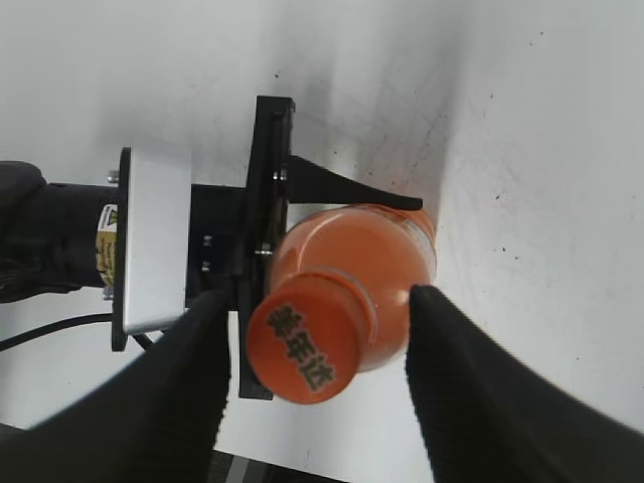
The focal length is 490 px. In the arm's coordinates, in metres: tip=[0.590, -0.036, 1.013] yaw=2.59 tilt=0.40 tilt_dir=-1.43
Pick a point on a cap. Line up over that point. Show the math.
Cap: pixel (310, 347)
Going straight down, the gripper lands at: (319, 326)
Offset right in the picture ≈ 0.000 m
Offset up in the picture ≈ -0.004 m
Picture right, in the arm's axes = (cos(yaw), sin(yaw)) = (cos(2.59), sin(2.59)) = (-0.852, 0.524)
Picture up, in the arm's axes = (-sin(yaw), cos(yaw)) = (-0.524, -0.852)
Move = offset right × picture right + offset up × picture up = 0.000 × (-0.852, 0.524) + (-0.004) × (-0.524, -0.852) = (0.002, 0.003) m
Goal = tip + move = (0.590, -0.036) + (0.002, 0.003) = (0.592, -0.033) m
Length of the move = √(0.002² + 0.003²) = 0.004 m
Lined up already (within 0.02 m)? 0.004 < 0.02, so yes
